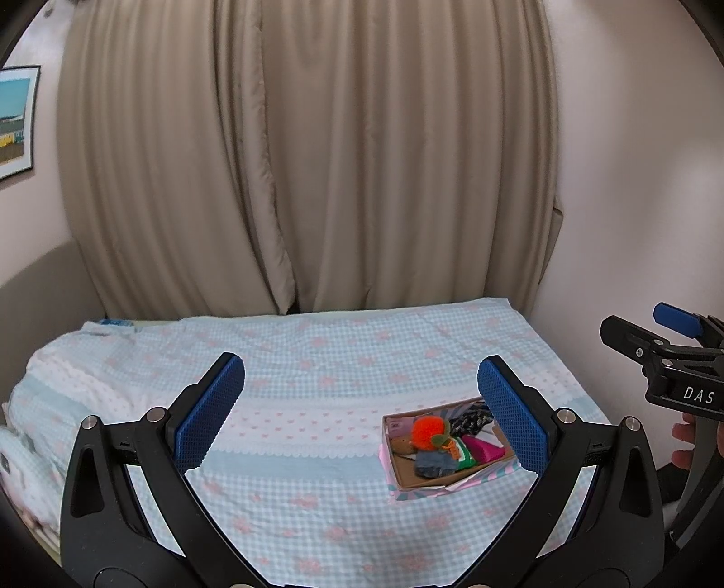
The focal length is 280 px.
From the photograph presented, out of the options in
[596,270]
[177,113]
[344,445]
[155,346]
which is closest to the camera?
[344,445]

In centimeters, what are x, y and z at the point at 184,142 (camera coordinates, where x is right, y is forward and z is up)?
(-58.4, 70.1, 45.1)

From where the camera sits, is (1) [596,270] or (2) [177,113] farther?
(1) [596,270]

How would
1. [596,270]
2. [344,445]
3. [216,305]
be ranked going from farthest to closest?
[216,305]
[596,270]
[344,445]

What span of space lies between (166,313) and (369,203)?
1.01m

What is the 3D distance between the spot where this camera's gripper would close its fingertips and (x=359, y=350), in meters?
0.73

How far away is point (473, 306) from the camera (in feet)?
3.19

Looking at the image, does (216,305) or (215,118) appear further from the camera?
(216,305)

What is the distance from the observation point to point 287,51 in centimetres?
66.9

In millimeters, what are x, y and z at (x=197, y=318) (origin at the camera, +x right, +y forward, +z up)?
(-658, 969, -158)

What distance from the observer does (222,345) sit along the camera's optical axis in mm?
853

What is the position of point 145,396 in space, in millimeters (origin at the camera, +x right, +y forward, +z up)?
(-662, 603, -360)

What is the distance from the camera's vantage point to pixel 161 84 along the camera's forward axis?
0.57 metres

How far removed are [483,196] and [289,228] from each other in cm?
71.6

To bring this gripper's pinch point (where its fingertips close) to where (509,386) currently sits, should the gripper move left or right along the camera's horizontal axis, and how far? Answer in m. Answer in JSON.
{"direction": "right", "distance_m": 0.052}

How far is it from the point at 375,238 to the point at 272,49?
78.3cm

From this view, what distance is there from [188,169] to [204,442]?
0.96 m

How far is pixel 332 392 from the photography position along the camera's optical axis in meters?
0.70

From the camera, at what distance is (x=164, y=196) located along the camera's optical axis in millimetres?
785

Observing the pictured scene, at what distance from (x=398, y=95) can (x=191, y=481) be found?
47.44 inches

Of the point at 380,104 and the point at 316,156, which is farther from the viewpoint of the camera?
the point at 316,156

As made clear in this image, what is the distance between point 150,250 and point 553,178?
1.60 m

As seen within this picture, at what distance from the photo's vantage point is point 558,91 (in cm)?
70.0

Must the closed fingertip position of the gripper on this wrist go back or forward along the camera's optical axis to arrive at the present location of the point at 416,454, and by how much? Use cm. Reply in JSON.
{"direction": "forward", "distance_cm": 37.3}

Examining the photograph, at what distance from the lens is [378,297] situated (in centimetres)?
111.6

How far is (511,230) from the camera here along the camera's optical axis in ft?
3.34

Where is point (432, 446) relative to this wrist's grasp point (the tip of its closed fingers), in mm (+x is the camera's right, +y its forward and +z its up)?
(128, 297, -268)
